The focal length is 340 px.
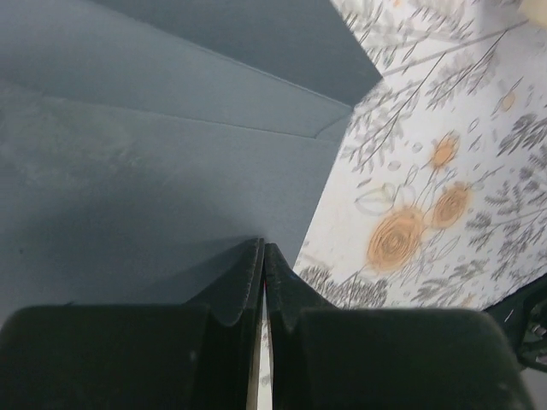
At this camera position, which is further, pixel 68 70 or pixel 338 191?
pixel 338 191

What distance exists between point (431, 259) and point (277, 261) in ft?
0.461

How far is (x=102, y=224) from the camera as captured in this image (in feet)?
0.393

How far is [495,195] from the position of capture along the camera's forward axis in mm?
213

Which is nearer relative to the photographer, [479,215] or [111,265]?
[111,265]

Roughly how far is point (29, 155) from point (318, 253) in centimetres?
12.6

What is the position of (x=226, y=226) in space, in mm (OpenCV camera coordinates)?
(-17, 8, 141)

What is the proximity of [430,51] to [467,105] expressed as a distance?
4.1 centimetres

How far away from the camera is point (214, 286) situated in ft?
0.299

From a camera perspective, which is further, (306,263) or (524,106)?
(524,106)

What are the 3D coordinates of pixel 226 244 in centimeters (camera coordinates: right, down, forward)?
(-1.7, 1.6, 14.5)

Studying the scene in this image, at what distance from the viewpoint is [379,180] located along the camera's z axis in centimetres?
16.7

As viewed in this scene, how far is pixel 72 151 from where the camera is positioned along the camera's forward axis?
107 mm

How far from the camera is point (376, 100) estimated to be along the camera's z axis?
0.147 m

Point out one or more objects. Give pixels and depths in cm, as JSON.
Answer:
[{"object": "envelope", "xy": [154, 154], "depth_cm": 11.8}]

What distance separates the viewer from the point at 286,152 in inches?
5.48

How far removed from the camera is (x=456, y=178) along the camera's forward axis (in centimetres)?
19.1

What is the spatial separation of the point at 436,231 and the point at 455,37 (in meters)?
0.107
